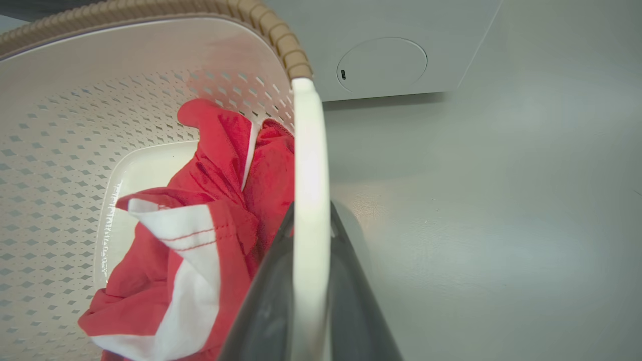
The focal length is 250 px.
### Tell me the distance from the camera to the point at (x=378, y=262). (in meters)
0.217

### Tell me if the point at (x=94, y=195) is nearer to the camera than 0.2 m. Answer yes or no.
no

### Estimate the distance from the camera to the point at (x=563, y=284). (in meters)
0.187

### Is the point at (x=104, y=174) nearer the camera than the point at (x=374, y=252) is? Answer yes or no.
no

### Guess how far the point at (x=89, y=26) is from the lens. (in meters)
0.132

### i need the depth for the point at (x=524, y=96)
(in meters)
0.222

